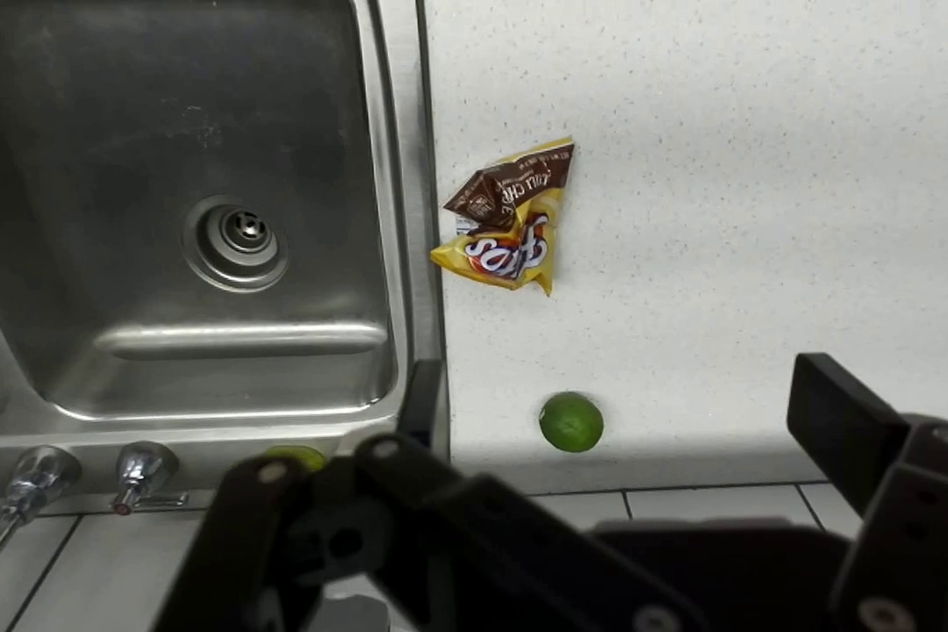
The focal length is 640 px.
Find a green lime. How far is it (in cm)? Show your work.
Position in the image: (571, 421)
Opposite edges: (538, 422), (604, 422)
Size in pixels = 604 - 538 = 66 px
True size ~ 6.7 cm
Distance = focal length * true size / size in pixels = 640 * 6.7 / 66 = 65.0 cm
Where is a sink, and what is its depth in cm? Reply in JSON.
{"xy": [105, 158], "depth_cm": 63.9}
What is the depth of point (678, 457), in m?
0.708
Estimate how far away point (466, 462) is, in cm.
69.6
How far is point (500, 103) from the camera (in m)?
0.504
